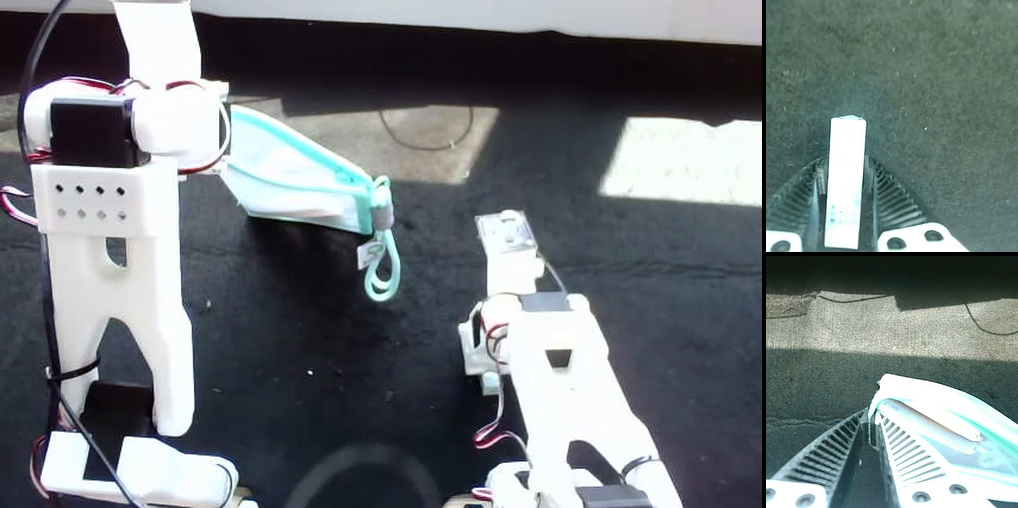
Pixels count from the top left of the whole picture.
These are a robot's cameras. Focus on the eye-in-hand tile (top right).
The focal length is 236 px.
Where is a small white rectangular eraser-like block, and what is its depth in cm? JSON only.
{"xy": [846, 178], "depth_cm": 11.8}
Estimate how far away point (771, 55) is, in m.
0.121
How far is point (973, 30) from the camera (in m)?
0.116
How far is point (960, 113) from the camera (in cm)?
12.7
